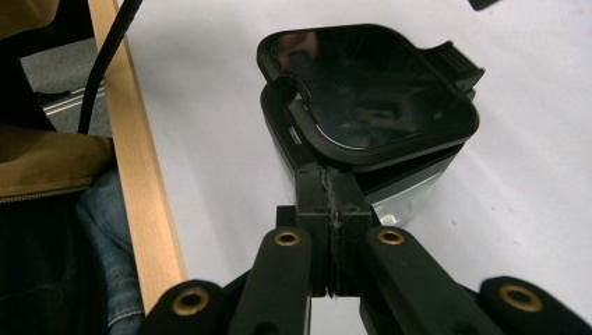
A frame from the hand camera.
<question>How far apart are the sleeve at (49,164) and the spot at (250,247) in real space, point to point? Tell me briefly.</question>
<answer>approx 8.6 inches</answer>
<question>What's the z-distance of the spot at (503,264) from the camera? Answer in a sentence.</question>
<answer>That's 6.7 inches.</answer>
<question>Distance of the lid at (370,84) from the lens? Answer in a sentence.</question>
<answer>Its depth is about 5.0 inches.</answer>
